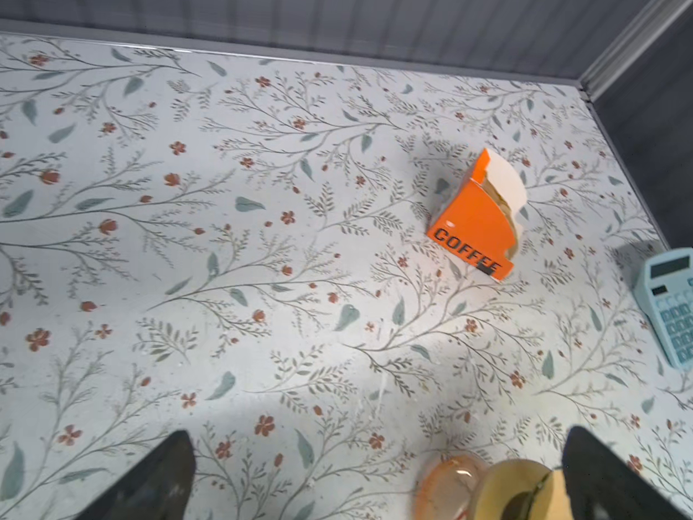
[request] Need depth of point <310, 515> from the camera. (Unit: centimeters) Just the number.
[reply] 33.1
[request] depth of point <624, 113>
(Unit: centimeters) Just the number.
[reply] 68.1
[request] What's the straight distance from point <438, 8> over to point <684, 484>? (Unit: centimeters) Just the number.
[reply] 66.9
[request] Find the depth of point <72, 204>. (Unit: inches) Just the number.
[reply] 15.0
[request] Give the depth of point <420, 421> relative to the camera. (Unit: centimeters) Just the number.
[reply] 38.0
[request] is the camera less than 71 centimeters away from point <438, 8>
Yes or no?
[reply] yes
